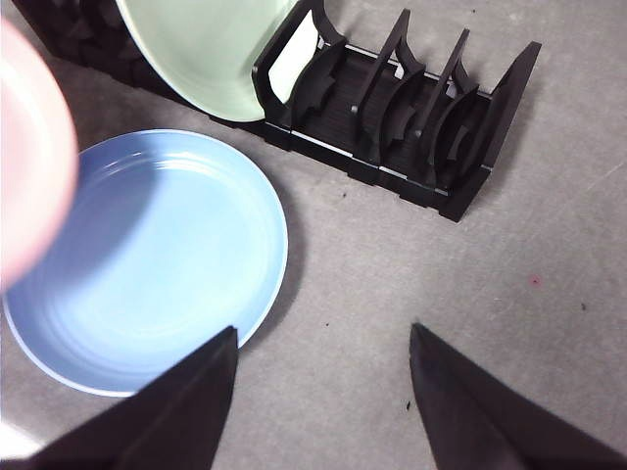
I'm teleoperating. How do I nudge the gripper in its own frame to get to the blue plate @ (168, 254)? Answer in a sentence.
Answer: You'd move 11.6 cm left, 6.4 cm down and 20.5 cm forward.
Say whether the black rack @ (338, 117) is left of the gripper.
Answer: Nope
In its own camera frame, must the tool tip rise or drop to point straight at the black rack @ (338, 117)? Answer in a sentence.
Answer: Move the hand up.
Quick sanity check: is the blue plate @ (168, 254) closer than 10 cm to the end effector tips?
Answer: Nope
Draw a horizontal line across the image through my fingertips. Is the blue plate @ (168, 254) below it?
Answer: Nope.
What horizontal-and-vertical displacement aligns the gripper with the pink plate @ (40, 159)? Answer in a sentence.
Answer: Adjust 18.5 cm left and 1.2 cm up.
